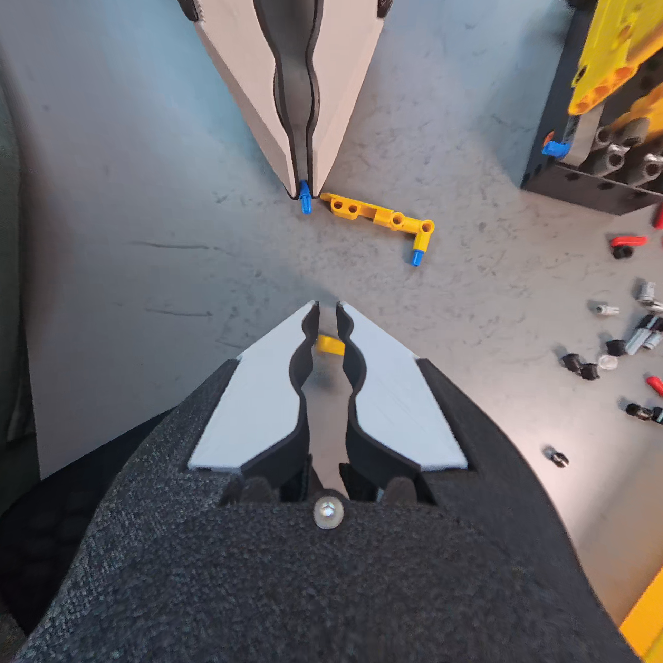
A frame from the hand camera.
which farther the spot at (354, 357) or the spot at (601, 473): spot at (601, 473)
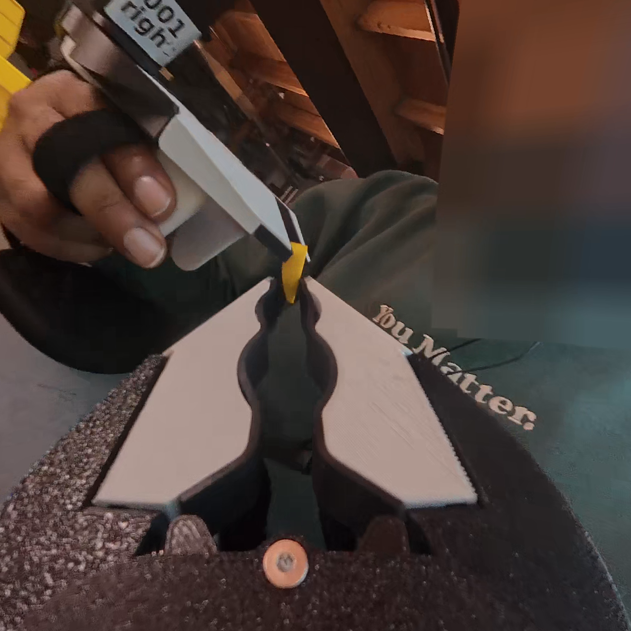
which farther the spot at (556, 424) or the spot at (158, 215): spot at (556, 424)
